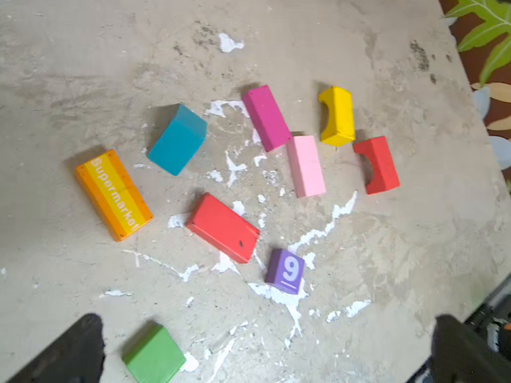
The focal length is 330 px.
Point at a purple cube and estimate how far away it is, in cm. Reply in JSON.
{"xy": [285, 271], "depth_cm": 30.1}
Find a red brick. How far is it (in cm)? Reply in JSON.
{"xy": [223, 228], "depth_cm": 27.7}
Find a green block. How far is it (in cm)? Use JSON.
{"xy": [153, 361], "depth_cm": 22.6}
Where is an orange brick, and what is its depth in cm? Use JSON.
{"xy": [114, 194], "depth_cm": 23.8}
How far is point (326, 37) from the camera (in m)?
0.45
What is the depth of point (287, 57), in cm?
39.7
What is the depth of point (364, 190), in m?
0.41
